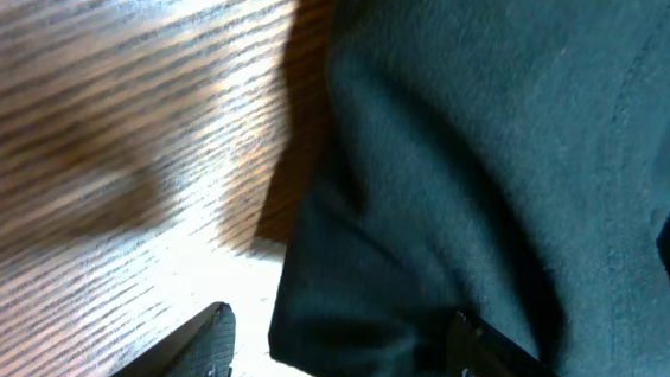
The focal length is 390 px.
Say the depth of pixel x=145, y=338. Give it in inches. Round it. Answer in JSON. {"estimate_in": 5}
Say the depth of pixel x=23, y=376. Give it in inches. Round it. Answer in JSON. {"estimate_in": 4}
Say the depth of pixel x=204, y=66. Give it in inches. Round it. Answer in JSON. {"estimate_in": 4}
